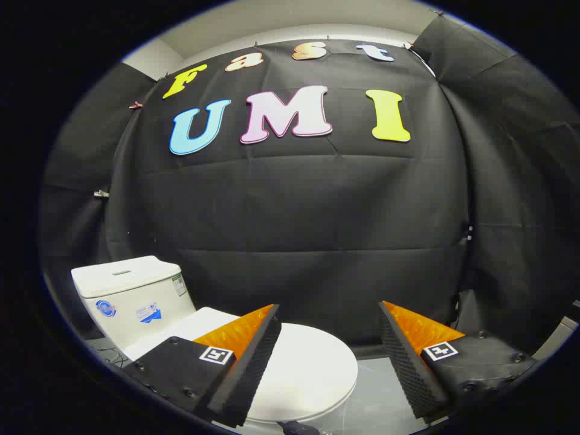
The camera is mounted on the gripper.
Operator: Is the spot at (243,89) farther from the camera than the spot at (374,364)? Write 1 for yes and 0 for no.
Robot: 1
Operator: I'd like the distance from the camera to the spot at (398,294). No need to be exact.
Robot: 62cm.
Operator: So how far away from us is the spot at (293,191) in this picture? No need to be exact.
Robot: 69cm.
